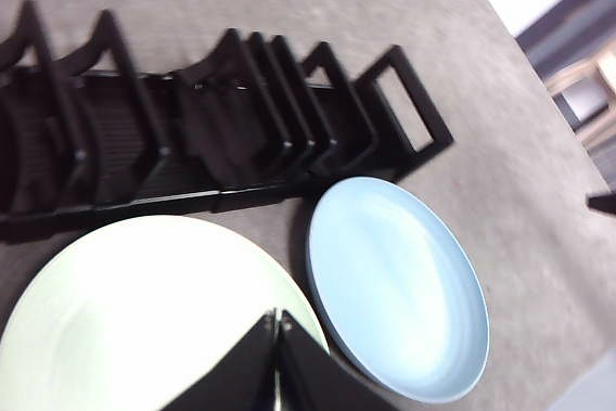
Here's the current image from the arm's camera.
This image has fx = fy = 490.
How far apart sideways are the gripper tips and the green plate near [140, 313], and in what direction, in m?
left: 0.085
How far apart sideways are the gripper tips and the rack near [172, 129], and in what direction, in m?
left: 0.082
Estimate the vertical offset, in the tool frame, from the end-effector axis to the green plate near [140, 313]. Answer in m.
down: 0.085
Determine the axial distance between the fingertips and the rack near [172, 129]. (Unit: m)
0.277
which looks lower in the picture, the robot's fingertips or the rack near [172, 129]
the robot's fingertips
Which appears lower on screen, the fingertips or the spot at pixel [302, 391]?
the spot at pixel [302, 391]
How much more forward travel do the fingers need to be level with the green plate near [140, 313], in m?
0.160
